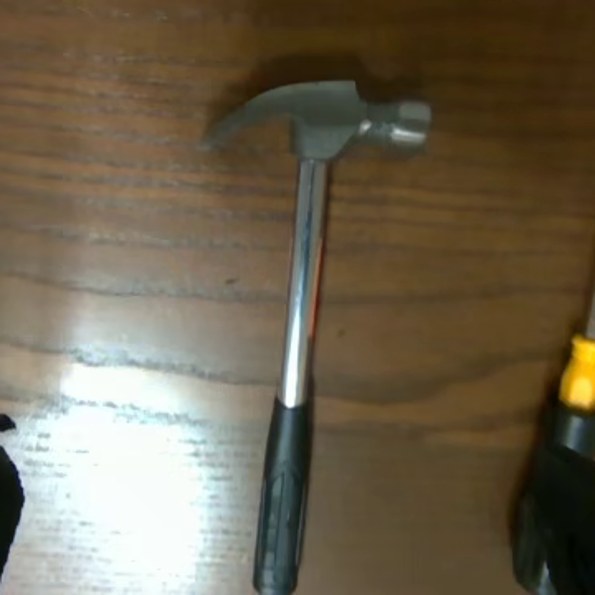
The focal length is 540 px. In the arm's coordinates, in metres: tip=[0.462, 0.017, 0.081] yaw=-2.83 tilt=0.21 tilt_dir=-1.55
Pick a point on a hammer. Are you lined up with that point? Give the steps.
Hammer: pixel (334, 123)
Spot straight below the gripper: (254, 336)
Error right in the picture ≈ 0.022 m
Error up in the picture ≈ 0.069 m
Picture right, in the arm's axes = (cos(yaw), sin(yaw)) = (cos(-2.83), sin(-2.83)) = (-0.952, -0.307)
Picture up, in the arm's axes = (-sin(yaw), cos(yaw)) = (0.307, -0.952)
Move = error right × picture right + error up × picture up = 0.022 × (-0.952, -0.307) + 0.069 × (0.307, -0.952) = (0.000, -0.072) m
Target = tip + move = (0.462, 0.017) + (0.000, -0.072) = (0.462, -0.055) m
Length of the move = √(0.000² + (-0.072)²) = 0.072 m
Lined up (within 0.02 m)? 0.072 ≥ 0.02, so no
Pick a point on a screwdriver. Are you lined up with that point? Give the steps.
Screwdriver: pixel (580, 379)
Spot straight below the gripper: (254, 336)
Error right in the picture ≈ 0.108 m
Error up in the picture ≈ -0.013 m
Picture right, in the arm's axes = (cos(yaw), sin(yaw)) = (cos(-2.83), sin(-2.83)) = (-0.952, -0.307)
Picture up, in the arm's axes = (-sin(yaw), cos(yaw)) = (0.307, -0.952)
Move = error right × picture right + error up × picture up = 0.108 × (-0.952, -0.307) + (-0.013) × (0.307, -0.952) = (-0.107, -0.021) m
Target = tip + move = (0.462, 0.017) + (-0.107, -0.021) = (0.355, -0.004) m
Length of the move = √((-0.107)² + (-0.021)²) = 0.109 m
Lined up (within 0.02 m)? 0.109 ≥ 0.02, so no
